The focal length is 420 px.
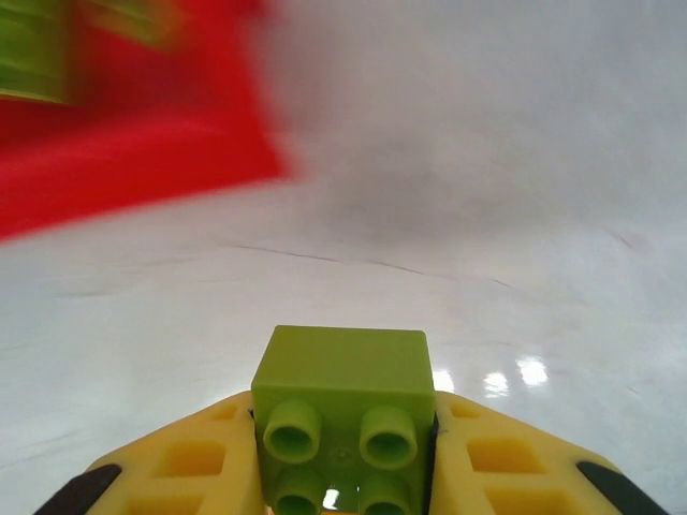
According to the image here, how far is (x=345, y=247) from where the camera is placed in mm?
150

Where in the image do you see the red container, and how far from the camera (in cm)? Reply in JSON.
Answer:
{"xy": [119, 150], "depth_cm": 10.4}

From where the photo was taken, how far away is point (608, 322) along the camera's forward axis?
0.145m

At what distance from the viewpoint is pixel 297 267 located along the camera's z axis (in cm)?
15.3

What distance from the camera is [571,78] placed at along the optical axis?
13.1 cm

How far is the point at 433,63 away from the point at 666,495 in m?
0.176

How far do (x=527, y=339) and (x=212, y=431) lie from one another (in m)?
0.118

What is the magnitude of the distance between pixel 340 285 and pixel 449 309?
4.0cm

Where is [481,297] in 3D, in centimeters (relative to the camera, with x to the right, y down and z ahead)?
(5.0, 1.4, 14.8)

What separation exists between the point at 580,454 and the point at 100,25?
0.175 m

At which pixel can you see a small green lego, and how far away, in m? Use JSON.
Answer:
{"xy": [344, 402], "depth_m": 0.070}

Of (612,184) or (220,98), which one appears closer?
(220,98)

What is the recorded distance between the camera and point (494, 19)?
13.1 centimetres

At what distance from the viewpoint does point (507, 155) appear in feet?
0.452

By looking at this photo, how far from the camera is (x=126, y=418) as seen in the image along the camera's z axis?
175 millimetres

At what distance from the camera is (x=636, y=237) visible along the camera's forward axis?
0.138 m

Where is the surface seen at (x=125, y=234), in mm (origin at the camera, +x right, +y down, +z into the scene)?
(-81, -9, 158)

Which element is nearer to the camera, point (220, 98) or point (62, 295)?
point (220, 98)

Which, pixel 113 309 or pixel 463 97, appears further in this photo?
pixel 113 309
